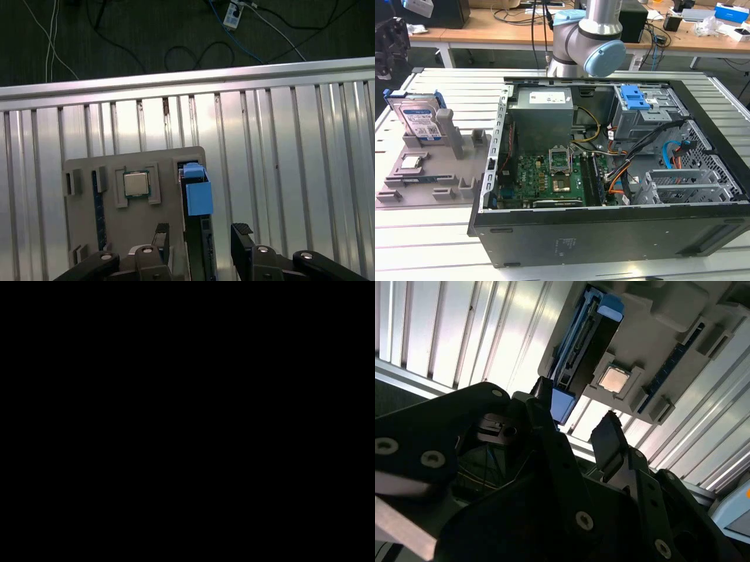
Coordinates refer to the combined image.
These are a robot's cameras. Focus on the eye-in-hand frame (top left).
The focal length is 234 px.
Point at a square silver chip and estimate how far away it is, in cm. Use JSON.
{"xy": [136, 184], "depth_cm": 32.8}
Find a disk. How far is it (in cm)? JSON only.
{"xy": [196, 196], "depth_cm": 19.1}
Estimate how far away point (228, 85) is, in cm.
35.9
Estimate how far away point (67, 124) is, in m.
0.35
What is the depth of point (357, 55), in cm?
125.1
